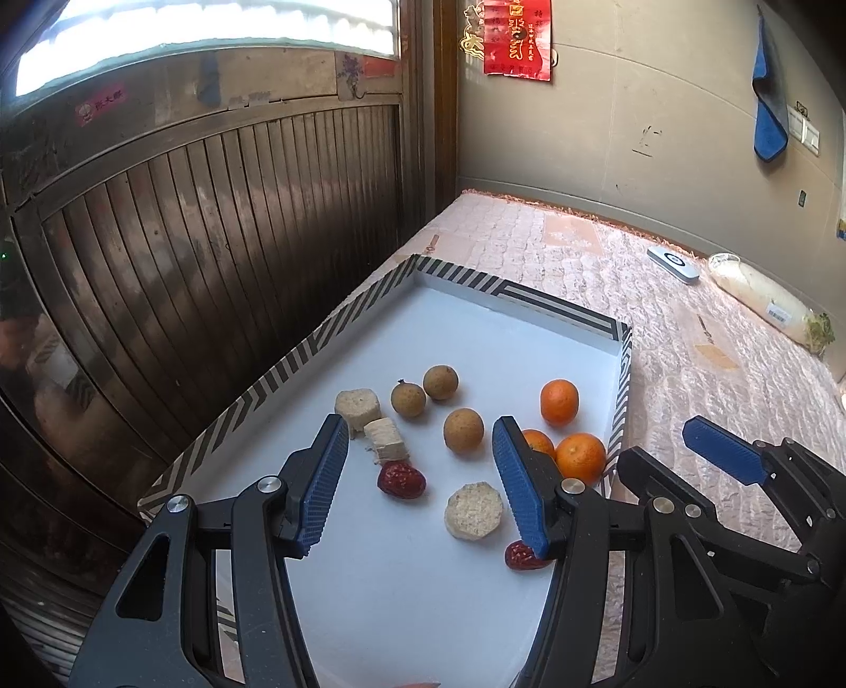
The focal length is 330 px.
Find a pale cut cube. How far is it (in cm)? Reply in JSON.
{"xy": [389, 447], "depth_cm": 18.1}
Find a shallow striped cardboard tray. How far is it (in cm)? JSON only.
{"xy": [296, 360], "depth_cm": 22.4}
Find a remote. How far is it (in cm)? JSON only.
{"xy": [673, 263], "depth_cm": 38.7}
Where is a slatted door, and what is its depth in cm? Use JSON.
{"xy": [212, 223], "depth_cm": 25.8}
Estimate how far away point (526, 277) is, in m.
0.36
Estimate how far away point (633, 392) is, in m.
0.23
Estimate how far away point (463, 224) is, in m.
0.48
